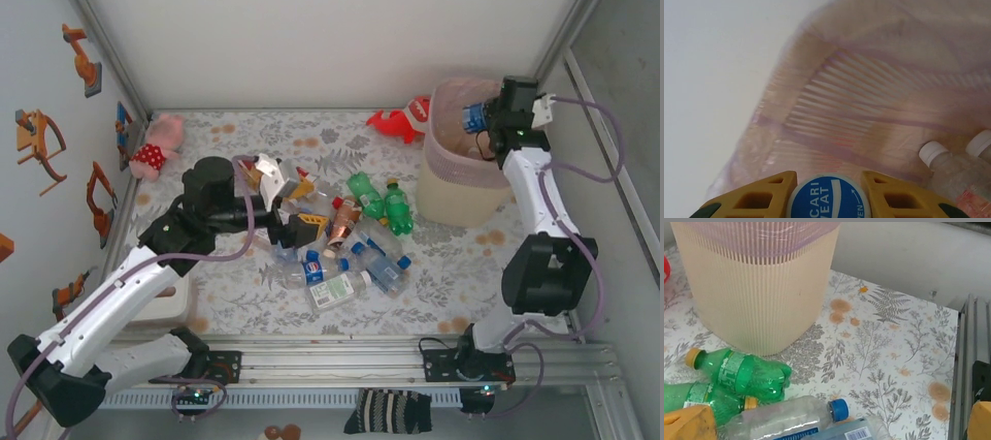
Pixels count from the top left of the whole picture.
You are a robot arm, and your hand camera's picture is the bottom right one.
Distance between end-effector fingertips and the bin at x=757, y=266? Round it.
34 cm away.
